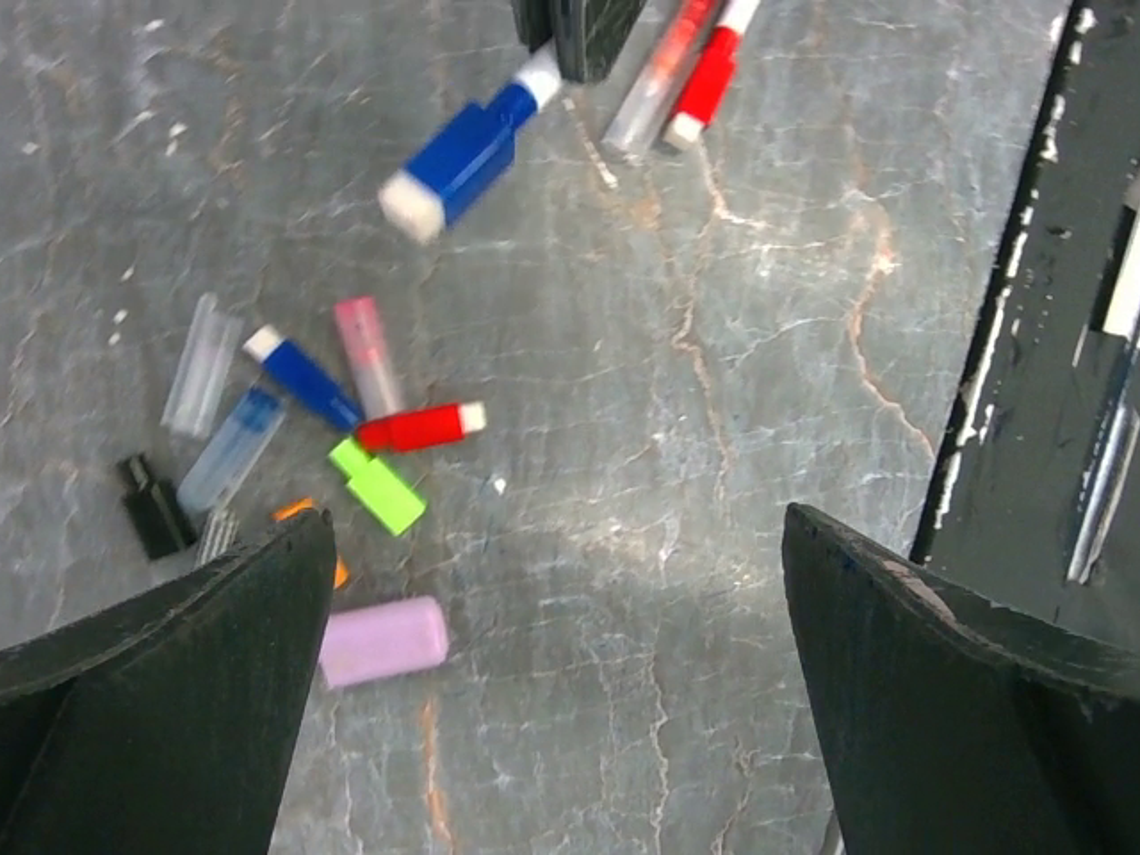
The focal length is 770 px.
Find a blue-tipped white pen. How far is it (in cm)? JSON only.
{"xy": [462, 161], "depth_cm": 15.9}
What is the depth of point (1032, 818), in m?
0.070
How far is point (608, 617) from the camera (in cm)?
27.7
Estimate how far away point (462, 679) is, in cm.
27.1
